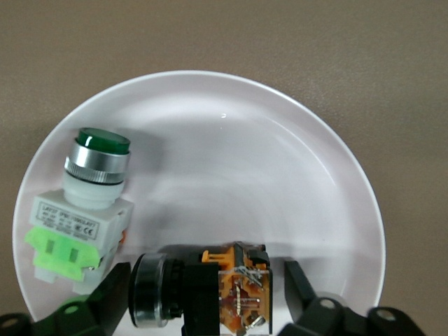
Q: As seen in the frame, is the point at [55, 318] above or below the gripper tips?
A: Below
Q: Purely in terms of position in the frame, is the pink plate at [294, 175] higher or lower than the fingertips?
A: Higher
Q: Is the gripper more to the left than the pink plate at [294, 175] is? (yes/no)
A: Yes
